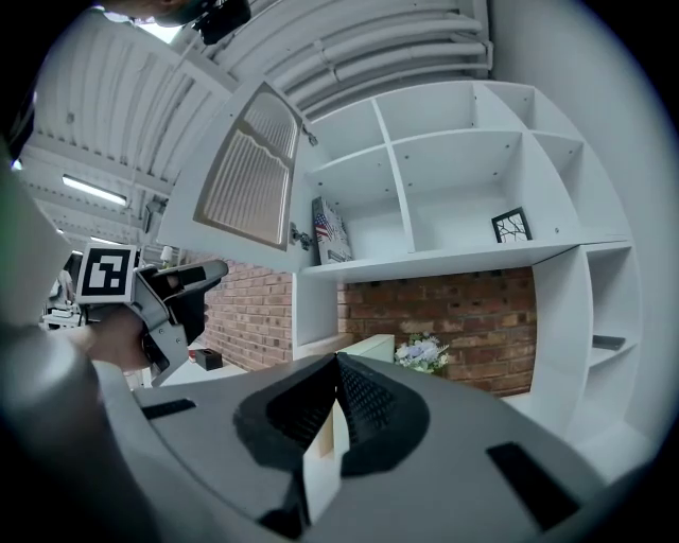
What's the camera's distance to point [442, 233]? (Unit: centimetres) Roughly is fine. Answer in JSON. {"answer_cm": 47}
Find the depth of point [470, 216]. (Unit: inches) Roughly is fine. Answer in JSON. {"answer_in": 17}
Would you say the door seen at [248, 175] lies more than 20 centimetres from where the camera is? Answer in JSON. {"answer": true}
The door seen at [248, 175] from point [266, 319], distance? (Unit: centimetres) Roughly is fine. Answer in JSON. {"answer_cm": 75}
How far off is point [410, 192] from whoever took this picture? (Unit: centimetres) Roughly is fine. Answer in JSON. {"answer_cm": 52}
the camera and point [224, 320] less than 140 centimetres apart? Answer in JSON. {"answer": true}
